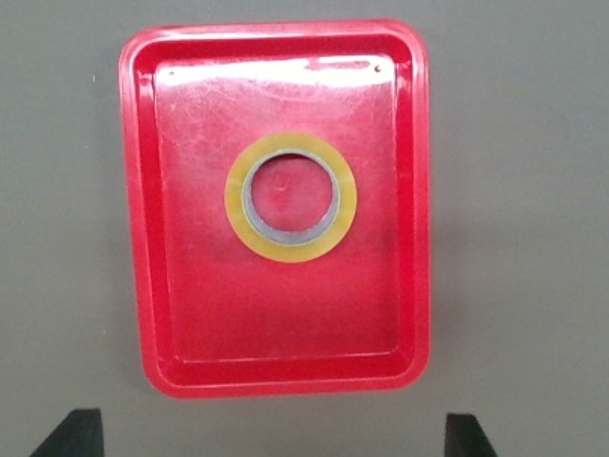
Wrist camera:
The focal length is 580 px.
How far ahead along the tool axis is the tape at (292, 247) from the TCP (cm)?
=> 33.9
